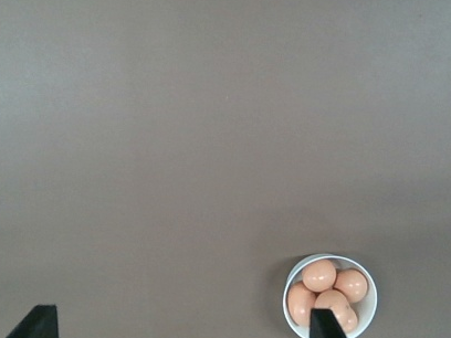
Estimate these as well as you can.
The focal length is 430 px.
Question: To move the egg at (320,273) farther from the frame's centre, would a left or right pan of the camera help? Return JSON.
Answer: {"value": "left"}

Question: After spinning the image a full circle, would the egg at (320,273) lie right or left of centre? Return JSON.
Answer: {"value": "right"}

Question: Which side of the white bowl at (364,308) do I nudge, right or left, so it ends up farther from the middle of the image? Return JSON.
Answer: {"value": "left"}

